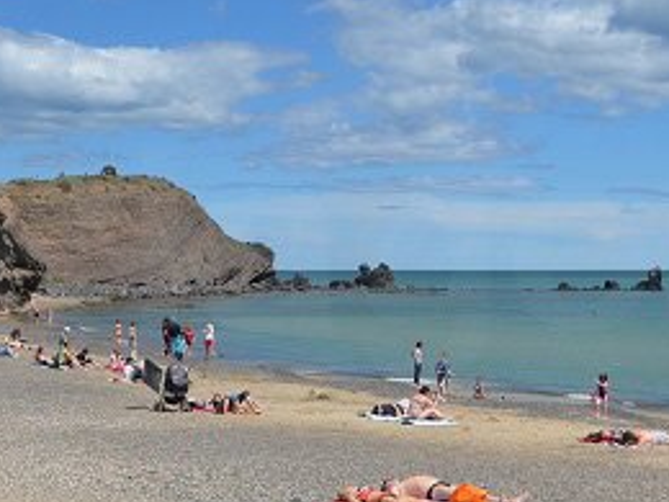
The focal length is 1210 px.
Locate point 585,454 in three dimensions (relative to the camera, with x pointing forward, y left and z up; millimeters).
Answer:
(20465, -4292, -3499)

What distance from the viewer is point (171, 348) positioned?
40.0m

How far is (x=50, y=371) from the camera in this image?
3315 centimetres

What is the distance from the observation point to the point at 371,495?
14285 millimetres

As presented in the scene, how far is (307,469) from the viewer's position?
17.5 m

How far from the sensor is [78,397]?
26722 mm

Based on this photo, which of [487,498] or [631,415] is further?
[631,415]

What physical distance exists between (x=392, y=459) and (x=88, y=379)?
46.7 feet

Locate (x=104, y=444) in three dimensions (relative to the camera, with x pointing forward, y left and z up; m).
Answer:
(19.81, 3.57, -3.04)

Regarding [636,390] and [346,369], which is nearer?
[636,390]

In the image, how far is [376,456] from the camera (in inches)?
755

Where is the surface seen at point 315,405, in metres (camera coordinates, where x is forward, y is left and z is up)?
(28.62, 0.42, -3.60)

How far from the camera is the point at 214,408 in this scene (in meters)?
25.3

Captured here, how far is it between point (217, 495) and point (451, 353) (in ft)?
125

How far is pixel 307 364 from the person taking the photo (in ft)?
155

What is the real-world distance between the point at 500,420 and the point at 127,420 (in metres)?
8.31

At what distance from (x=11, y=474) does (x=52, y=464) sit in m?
1.10

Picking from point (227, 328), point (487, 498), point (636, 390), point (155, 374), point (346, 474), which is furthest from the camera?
point (227, 328)

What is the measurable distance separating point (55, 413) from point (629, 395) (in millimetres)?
18326

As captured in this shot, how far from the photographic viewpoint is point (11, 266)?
2911 inches

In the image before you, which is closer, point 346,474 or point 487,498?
point 487,498

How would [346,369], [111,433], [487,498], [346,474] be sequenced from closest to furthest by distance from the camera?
[487,498]
[346,474]
[111,433]
[346,369]

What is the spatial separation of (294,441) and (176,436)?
6.48 feet
